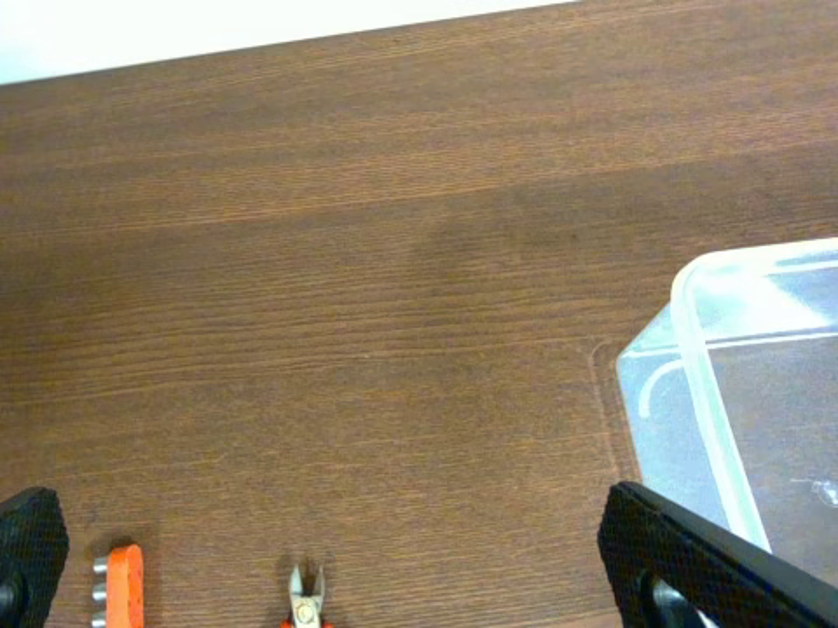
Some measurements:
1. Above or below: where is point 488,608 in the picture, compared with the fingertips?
Point 488,608 appears below the fingertips in the picture.
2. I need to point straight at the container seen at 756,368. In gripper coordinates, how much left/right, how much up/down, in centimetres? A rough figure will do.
It's 22 centimetres right and 8 centimetres down.
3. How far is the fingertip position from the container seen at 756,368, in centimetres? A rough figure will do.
Estimated at 30 centimetres.
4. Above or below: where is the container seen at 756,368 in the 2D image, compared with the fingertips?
The container seen at 756,368 appears above the fingertips in the 2D image.
